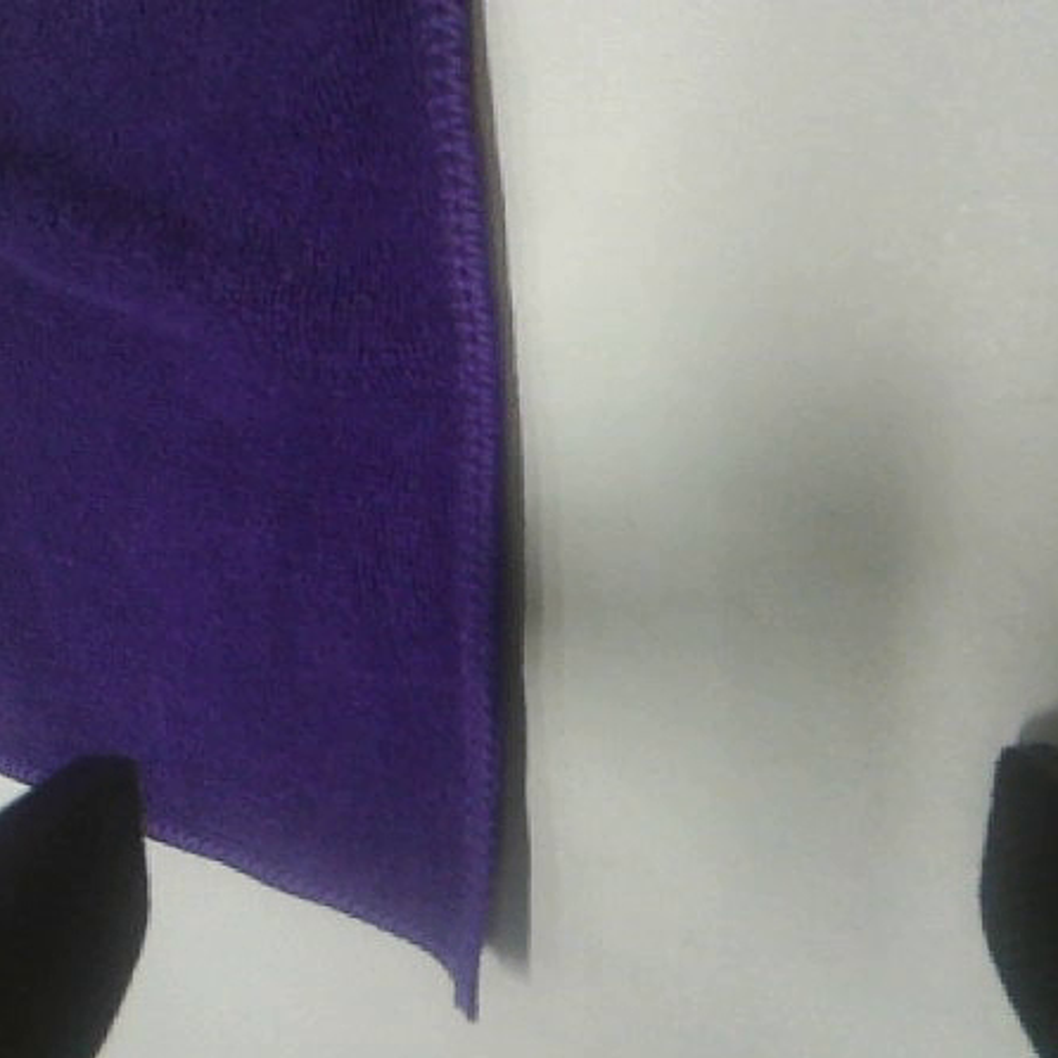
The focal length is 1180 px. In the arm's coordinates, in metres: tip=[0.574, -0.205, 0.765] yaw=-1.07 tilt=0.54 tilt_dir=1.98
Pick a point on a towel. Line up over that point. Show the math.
Towel: at (155, 390)
Spot straight below the gripper: (656, 749)
Error right in the picture ≈ -0.076 m
Error up in the picture ≈ 0.034 m
Picture right, in the arm's axes = (cos(yaw), sin(yaw)) = (cos(-1.07), sin(-1.07)) = (0.480, -0.877)
Picture up, in the arm's axes = (-sin(yaw), cos(yaw)) = (0.877, 0.480)
Move = error right * picture right + error up * picture up = -0.076 * (0.480, -0.877) + 0.034 * (0.877, 0.480) = (-0.007, 0.083) m
New position = tip + move = (0.574, -0.205) + (-0.007, 0.083) = (0.567, -0.122) m
Distance to move = sqrt((-0.007)^2 + 0.083^2) = 0.083 m
Lined up already (within 0.02 m)? 0.083 >= 0.02, so no
